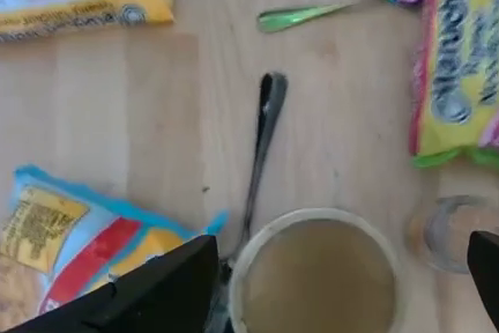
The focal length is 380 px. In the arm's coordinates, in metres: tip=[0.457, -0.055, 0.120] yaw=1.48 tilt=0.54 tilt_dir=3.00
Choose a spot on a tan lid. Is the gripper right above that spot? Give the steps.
Tan lid: at (318, 291)
Spot straight below the gripper: (334, 246)
Gap right in the picture ≈ -0.006 m
Gap up in the picture ≈ -0.015 m
Picture right, in the arm's axes = (cos(yaw), sin(yaw)) = (cos(1.48), sin(1.48)) = (0.091, 0.996)
Picture up, in the arm's axes = (-sin(yaw), cos(yaw)) = (-0.996, 0.091)
Move = gap right × picture right + gap up × picture up = -0.006 × (0.091, 0.996) + (-0.015) × (-0.996, 0.091) = (0.014, -0.007) m
Goal = tip + move = (0.457, -0.055) + (0.014, -0.007) = (0.471, -0.062) m
Length of the move = √(0.014² + (-0.007)²) = 0.016 m
Lined up (within 0.02 m)? 0.016 < 0.02, so yes
